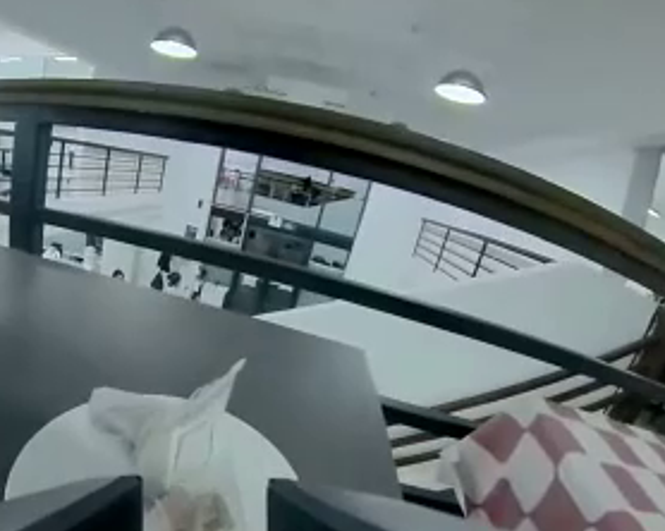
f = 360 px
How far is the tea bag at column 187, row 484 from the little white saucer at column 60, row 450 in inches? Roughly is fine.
3
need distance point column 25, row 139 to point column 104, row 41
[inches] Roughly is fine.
211
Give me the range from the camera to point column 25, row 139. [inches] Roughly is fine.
18
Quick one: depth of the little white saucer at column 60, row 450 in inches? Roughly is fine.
5
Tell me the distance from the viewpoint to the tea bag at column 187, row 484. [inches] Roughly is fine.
6
